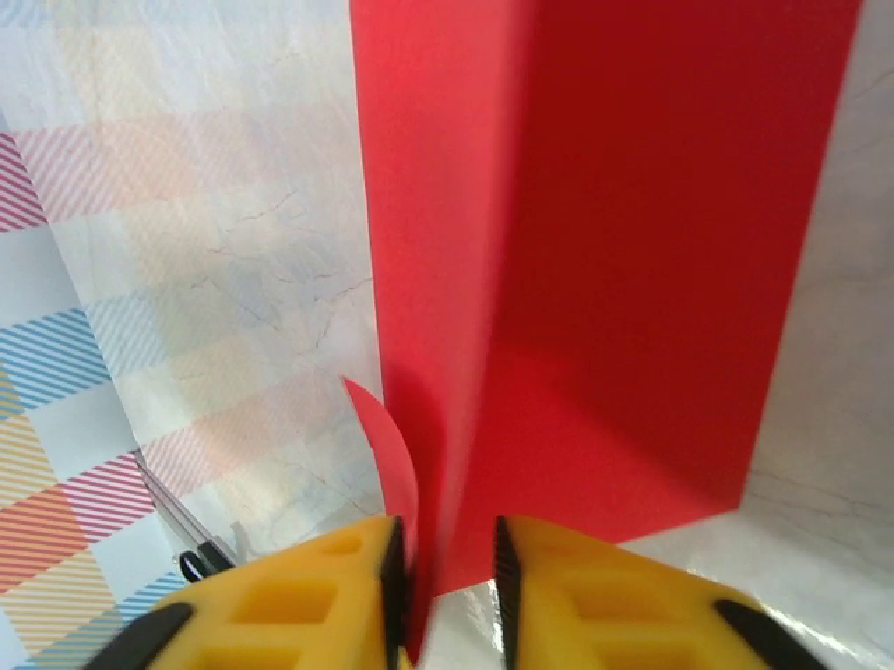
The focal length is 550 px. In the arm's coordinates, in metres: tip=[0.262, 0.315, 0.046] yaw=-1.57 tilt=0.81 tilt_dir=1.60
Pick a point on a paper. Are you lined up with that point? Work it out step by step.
Paper: at (629, 251)
Spot straight below the gripper: (449, 543)
Offset right in the picture ≈ 0.007 m
Offset up in the picture ≈ 0.046 m
Picture right, in the arm's axes = (cos(yaw), sin(yaw)) = (cos(-1.57), sin(-1.57)) = (0.001, -1.000)
Picture up, in the arm's axes = (-sin(yaw), cos(yaw)) = (1.000, 0.001)
Move = offset right · picture right + offset up · picture up = 0.007 · (0.001, -1.000) + 0.046 · (1.000, 0.001) = (0.046, -0.007) m
New position = tip + move = (0.262, 0.315) + (0.046, -0.007) = (0.308, 0.308) m
Distance to move = √(0.046² + (-0.007)²) = 0.047 m
Lined up (within 0.02 m)? 0.047 ≥ 0.02, so no
